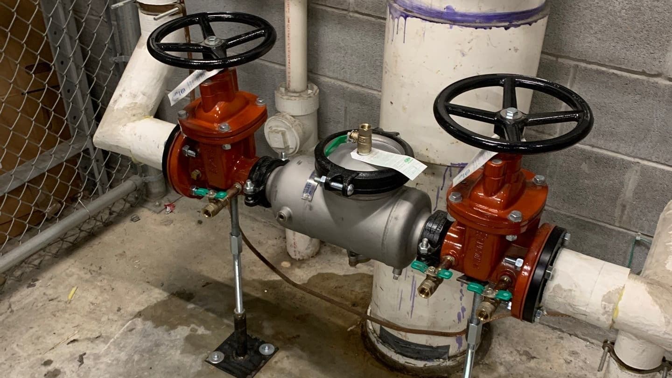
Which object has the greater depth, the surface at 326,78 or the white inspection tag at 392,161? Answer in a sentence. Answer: The surface at 326,78 lies farther out.
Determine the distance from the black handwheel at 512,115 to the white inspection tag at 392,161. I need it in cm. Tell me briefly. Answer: About 24 centimeters, straight-line.
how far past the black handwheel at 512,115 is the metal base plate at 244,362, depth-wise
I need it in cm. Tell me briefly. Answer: 65 centimeters behind.
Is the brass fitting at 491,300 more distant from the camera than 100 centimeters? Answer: Yep.
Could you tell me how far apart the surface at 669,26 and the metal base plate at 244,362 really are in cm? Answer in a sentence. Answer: The distance is about 121 centimeters.
